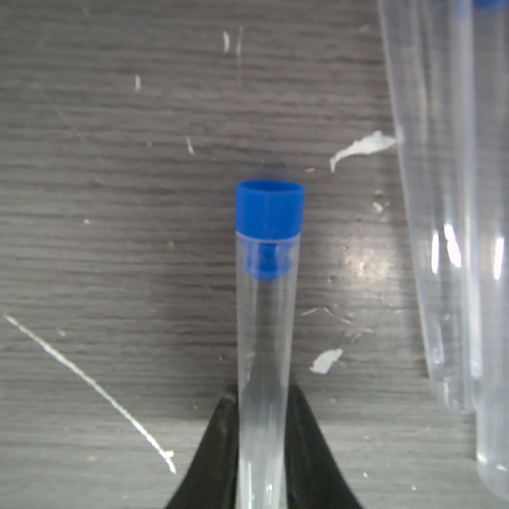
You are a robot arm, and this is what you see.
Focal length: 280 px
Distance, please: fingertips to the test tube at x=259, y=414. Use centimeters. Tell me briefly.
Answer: Close to 0.9 centimetres.
